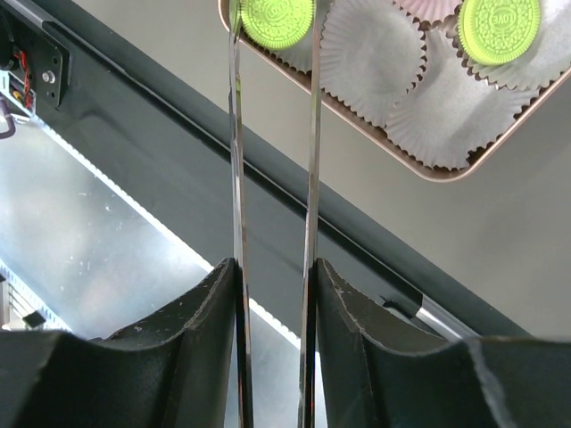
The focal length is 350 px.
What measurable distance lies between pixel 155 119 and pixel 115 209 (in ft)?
0.465

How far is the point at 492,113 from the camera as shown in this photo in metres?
0.205

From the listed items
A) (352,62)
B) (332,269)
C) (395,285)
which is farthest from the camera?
(395,285)

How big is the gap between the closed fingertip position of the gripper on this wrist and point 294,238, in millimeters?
171

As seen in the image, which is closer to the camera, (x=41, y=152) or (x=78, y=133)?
(x=78, y=133)

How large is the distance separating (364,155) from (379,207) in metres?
0.043

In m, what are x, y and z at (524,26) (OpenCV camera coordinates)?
(0.125, -0.100, 0.181)

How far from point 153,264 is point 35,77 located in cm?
25.9

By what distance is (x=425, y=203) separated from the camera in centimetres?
25.8

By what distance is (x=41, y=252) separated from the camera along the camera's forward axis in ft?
1.863

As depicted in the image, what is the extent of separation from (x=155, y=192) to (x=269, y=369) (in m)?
0.238

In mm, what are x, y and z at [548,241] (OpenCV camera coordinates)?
(174, 16, 228)

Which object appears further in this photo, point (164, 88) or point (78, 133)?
point (78, 133)

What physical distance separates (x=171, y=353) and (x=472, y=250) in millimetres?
252

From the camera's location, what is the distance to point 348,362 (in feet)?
0.235

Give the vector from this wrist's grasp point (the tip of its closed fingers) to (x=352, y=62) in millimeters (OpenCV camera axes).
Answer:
(46, -118, 71)

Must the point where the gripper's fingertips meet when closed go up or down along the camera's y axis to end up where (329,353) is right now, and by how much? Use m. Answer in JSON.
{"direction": "down", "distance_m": 0.018}

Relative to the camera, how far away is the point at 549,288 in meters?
0.238

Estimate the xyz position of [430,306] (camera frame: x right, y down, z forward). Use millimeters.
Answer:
(120, 74, 288)

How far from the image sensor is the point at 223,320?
9.8 centimetres

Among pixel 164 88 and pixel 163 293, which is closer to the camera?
pixel 164 88

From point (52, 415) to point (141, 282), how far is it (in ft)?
1.518

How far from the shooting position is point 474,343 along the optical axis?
0.033 metres

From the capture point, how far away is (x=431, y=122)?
0.750 ft

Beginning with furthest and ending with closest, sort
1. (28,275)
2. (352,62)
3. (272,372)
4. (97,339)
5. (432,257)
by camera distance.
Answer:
(28,275)
(97,339)
(272,372)
(432,257)
(352,62)

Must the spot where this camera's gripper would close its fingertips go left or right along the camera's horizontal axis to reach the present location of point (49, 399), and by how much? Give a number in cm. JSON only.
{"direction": "left", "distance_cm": 1.8}

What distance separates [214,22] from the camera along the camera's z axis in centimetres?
28.5
